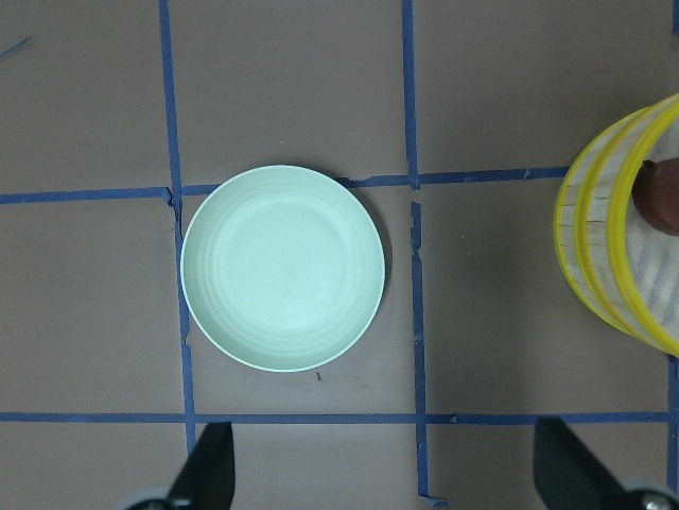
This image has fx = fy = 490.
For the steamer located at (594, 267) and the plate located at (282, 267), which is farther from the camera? plate
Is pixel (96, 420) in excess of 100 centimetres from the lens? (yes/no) no
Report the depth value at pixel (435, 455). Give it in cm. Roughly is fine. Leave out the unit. 50
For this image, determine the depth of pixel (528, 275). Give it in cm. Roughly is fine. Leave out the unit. 48
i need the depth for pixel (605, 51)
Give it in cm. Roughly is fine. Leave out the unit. 46
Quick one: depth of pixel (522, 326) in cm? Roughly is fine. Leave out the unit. 48
